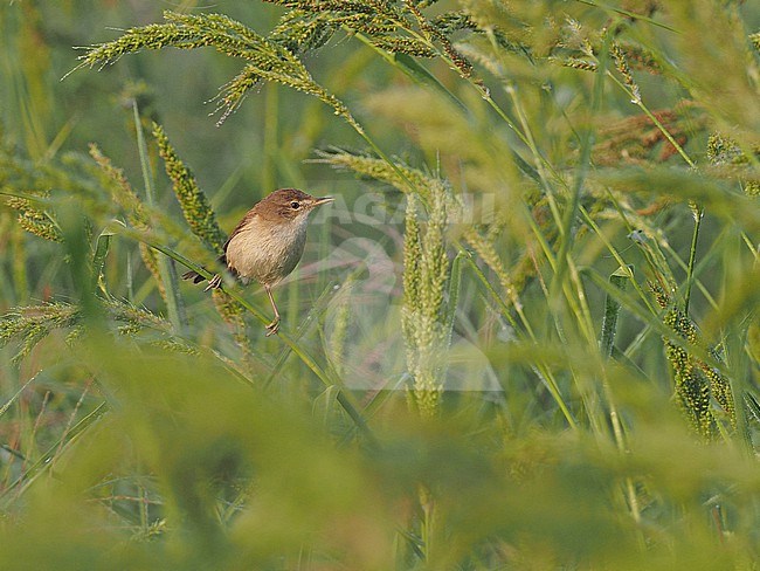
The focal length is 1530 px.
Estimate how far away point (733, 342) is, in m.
0.61
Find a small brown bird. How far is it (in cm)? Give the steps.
Position in the image: (267, 242)
Edge pixels: (207, 290), (304, 192)
Size in pixels = √((304 − 207)² + (290 − 192)²) = 138 px
Physical size ≈ 9.0 cm
Distance from the camera = focal length × physical size / size in pixels = 1530 × 9.0 / 138 = 99.8 cm
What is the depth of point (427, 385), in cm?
62.6
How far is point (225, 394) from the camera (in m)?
0.43
